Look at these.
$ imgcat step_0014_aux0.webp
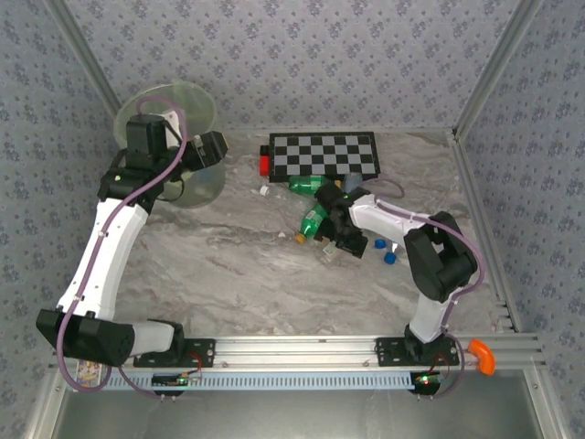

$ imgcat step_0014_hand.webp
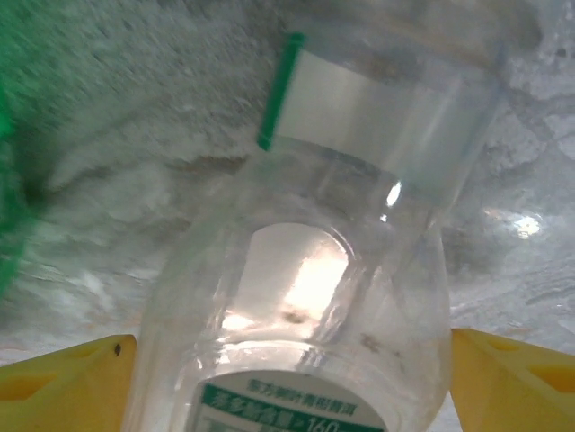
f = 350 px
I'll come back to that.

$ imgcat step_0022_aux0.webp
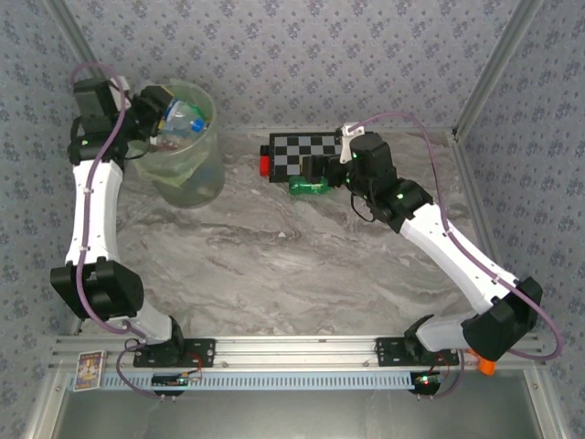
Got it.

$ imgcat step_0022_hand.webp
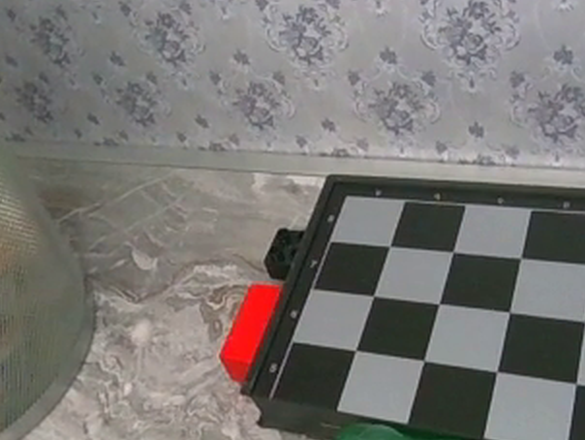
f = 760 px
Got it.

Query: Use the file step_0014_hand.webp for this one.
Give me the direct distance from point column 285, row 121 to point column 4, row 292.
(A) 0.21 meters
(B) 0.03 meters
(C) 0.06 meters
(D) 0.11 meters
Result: D
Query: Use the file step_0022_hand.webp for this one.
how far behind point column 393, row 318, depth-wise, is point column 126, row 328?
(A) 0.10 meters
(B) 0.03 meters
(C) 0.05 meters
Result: A
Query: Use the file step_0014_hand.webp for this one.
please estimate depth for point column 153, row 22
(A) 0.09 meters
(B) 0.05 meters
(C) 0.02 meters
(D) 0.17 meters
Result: A
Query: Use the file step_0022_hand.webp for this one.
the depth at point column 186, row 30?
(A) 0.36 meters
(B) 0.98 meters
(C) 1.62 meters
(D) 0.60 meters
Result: D
